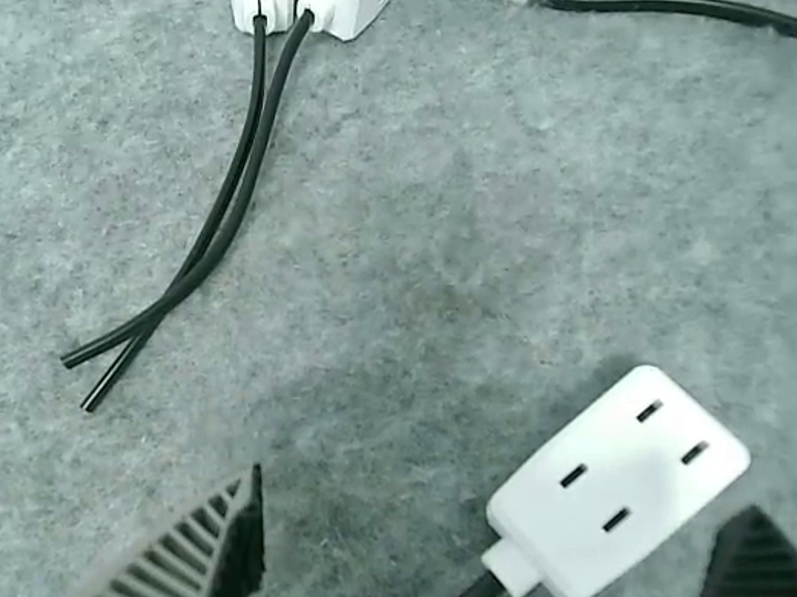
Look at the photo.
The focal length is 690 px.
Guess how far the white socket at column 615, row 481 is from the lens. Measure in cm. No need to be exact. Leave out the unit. 15
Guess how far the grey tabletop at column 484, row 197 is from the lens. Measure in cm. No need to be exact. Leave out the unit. 20
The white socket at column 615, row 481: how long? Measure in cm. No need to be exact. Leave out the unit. 5
